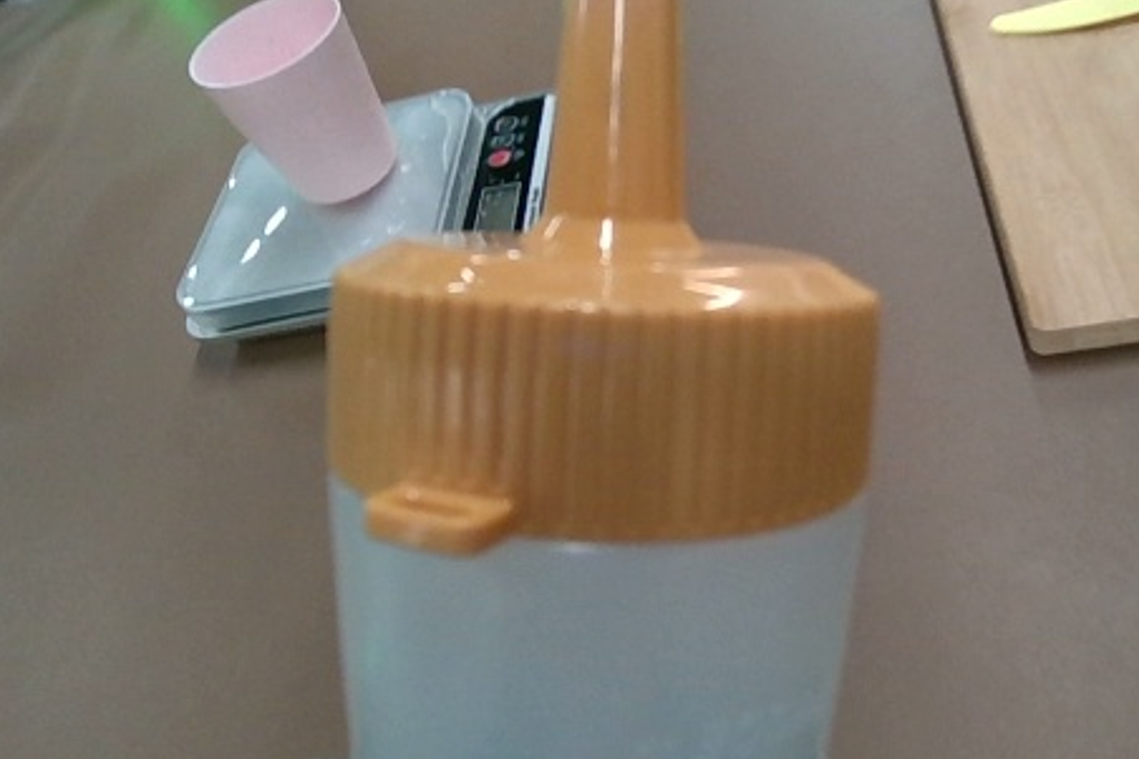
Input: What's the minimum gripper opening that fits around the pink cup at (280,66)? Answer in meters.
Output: 0.065
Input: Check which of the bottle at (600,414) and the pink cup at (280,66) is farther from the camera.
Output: pink cup
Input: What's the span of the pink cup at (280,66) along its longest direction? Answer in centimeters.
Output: 10.2
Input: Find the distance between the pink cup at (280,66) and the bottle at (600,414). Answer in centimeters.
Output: 41.4
